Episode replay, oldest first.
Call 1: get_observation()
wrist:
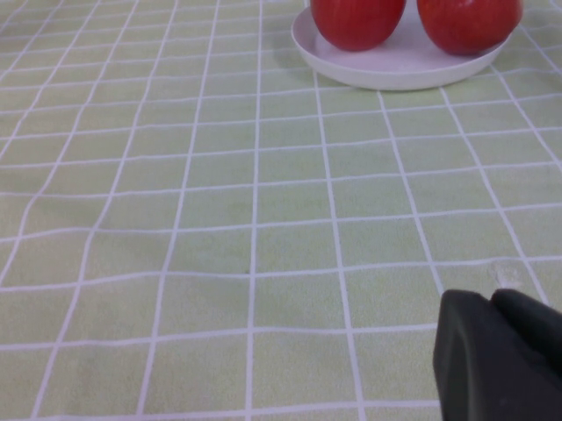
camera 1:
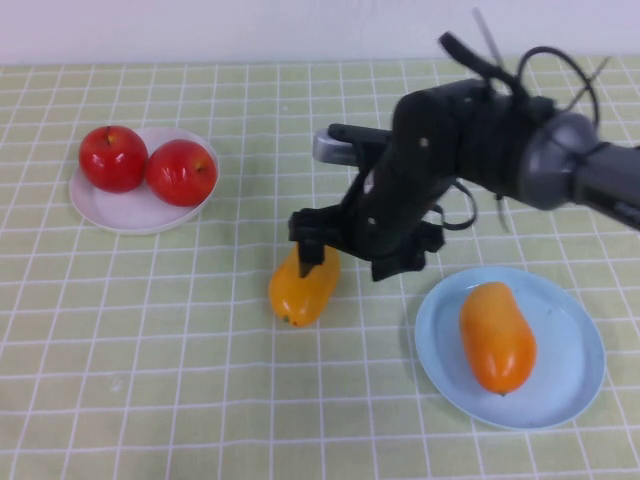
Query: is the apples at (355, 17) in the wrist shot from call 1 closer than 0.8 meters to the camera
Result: Yes.
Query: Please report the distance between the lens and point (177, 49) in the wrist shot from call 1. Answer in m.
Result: I'd estimate 0.575 meters.
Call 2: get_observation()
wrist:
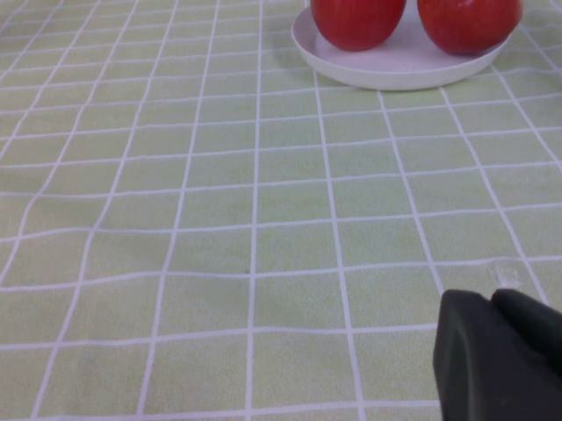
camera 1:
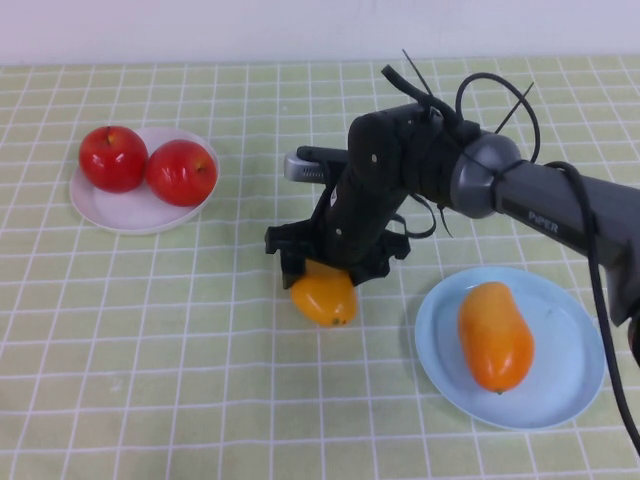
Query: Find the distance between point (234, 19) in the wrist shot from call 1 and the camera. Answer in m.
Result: It's 0.619 meters away.
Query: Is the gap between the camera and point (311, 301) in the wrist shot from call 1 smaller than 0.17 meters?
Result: No.
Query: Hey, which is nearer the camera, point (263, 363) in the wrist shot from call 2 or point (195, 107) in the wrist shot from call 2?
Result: Point (263, 363) in the wrist shot from call 2 is closest.
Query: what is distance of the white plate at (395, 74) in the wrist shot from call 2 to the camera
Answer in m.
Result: Its depth is about 0.436 meters.
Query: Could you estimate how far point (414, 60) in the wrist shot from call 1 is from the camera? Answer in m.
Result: Approximately 0.484 meters.
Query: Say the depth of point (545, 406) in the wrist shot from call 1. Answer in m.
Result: Roughly 0.057 meters.
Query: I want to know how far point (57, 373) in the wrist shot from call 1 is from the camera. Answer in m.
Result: It's about 0.279 meters away.
